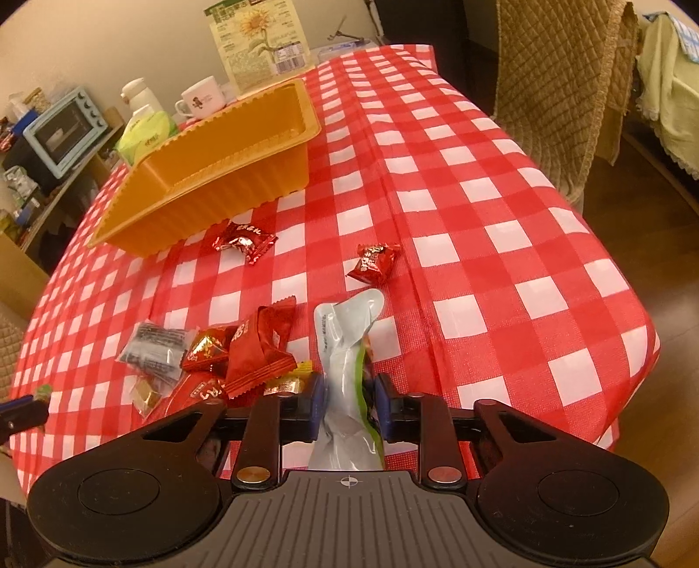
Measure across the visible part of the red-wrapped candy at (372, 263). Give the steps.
True span ≈ 2.9 cm
Edges: (365, 282), (380, 243)
Apparent span = √((380 − 365)² + (282 − 243)²) = 42 px
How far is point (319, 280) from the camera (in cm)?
23.6
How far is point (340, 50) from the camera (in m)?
0.569
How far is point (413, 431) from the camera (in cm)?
9.3
